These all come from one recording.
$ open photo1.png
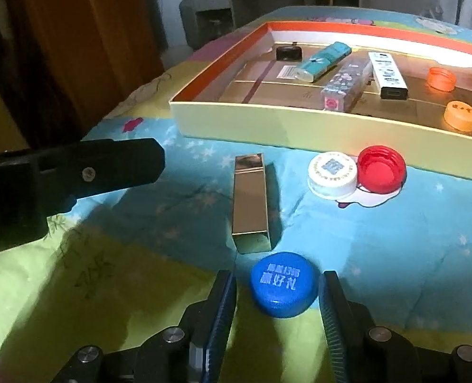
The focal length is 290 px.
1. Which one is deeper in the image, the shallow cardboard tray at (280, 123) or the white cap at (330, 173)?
The shallow cardboard tray.
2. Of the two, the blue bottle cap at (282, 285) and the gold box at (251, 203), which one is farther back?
The gold box.
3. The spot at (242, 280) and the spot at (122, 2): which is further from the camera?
The spot at (122, 2).
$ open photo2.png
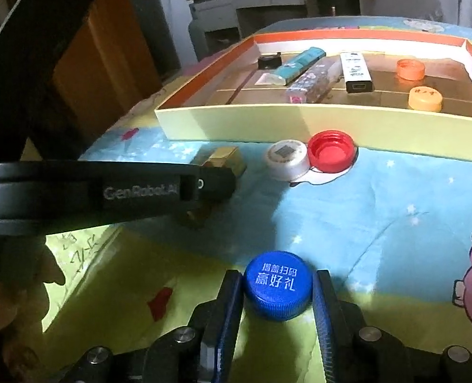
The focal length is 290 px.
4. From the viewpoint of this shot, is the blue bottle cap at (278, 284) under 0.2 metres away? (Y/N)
Y.
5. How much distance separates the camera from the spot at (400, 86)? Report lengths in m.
0.232 metres.
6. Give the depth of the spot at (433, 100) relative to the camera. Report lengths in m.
0.188 metres.
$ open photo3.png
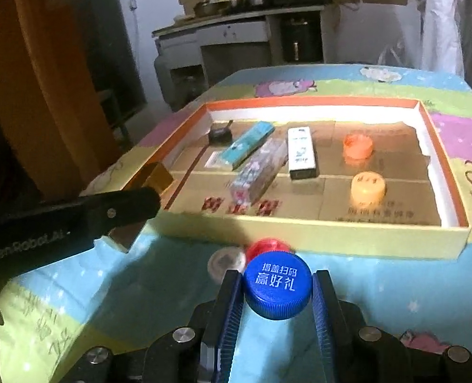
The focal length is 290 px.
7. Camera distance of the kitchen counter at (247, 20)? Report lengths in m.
1.558 metres.
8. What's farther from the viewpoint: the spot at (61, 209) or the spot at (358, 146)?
The spot at (358, 146).
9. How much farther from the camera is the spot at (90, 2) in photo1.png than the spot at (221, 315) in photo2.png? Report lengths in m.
0.157 metres.
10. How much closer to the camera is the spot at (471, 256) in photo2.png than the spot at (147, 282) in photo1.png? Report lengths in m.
0.044 metres.
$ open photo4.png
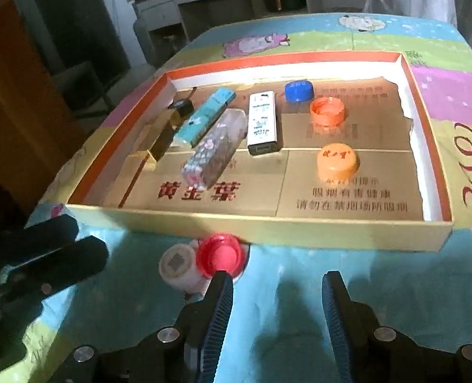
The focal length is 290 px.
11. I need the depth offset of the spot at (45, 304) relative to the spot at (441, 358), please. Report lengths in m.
0.153 metres.
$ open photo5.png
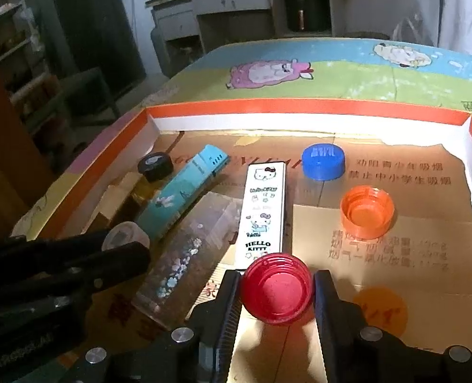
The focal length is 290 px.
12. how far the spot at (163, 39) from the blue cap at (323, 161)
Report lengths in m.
2.007 metres.
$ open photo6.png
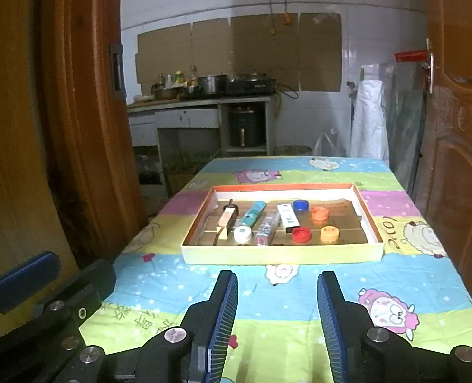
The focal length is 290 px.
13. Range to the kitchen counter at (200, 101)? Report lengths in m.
1.909 metres.
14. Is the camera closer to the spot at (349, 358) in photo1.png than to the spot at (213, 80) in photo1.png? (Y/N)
Y.
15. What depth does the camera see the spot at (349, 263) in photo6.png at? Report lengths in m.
0.392 metres.
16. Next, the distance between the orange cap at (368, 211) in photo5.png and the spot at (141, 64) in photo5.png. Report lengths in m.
3.044 metres.
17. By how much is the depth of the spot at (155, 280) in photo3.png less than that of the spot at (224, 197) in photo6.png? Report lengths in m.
0.411 metres.
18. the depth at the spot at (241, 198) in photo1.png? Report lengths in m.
0.157 metres.
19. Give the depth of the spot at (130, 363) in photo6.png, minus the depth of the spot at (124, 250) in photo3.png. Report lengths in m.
-0.093 metres.
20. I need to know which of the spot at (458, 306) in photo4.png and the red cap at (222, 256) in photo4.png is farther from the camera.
The red cap at (222, 256) in photo4.png.
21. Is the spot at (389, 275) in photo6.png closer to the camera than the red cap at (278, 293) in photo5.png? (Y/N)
N.
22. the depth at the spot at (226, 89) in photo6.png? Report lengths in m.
1.949 metres.
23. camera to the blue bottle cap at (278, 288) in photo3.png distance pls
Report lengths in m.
0.111 metres.
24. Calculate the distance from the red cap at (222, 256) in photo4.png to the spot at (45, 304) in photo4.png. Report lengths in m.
0.179 metres.
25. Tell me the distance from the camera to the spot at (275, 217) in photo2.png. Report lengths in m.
0.165 metres.
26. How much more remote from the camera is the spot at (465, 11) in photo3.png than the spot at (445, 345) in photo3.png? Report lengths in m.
1.075 metres.
